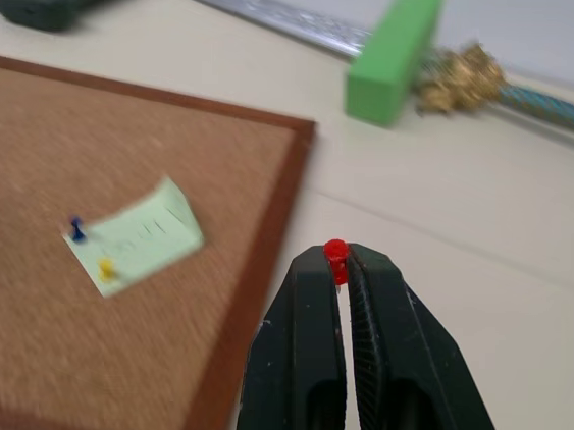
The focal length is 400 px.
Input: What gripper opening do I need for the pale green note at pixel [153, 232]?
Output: 7.0 cm
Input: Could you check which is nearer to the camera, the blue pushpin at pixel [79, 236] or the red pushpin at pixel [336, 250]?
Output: the red pushpin
